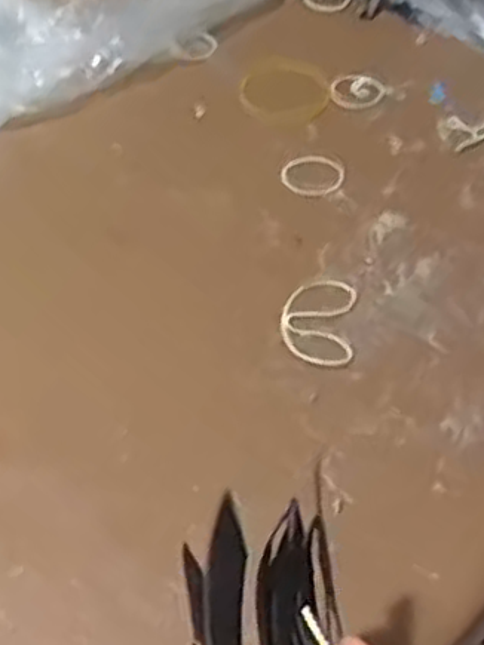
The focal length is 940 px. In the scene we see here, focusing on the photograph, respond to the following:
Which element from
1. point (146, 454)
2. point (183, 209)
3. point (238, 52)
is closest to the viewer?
point (146, 454)

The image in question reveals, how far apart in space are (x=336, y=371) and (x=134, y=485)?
136 millimetres

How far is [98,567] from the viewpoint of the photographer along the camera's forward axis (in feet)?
1.449

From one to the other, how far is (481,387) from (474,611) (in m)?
0.137

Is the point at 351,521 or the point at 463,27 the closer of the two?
the point at 351,521

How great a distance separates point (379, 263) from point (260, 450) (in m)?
0.164

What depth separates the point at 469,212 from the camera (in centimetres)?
63.8

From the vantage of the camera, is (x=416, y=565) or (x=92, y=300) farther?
(x=92, y=300)

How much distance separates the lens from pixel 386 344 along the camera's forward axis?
558 mm

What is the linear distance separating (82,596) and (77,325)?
0.577 ft

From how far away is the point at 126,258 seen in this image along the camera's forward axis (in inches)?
23.51

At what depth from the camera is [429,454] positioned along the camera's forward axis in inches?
19.62

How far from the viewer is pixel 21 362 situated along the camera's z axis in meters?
0.524

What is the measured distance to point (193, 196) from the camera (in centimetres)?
64.3

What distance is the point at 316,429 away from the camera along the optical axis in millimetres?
515

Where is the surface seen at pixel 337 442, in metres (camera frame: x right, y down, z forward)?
(0.051, 0.066, 0.511)

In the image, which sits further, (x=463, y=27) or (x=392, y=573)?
(x=463, y=27)

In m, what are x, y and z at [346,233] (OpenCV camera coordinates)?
(0.064, -0.053, 0.618)

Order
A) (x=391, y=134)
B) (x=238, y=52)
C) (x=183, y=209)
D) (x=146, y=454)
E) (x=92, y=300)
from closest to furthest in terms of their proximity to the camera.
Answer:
(x=146, y=454) → (x=92, y=300) → (x=183, y=209) → (x=391, y=134) → (x=238, y=52)

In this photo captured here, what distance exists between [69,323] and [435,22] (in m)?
0.414

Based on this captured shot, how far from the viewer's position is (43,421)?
49.8 centimetres

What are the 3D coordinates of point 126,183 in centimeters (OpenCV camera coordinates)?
(-7.8, -9.1, 64.7)

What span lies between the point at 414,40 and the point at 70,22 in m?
0.265
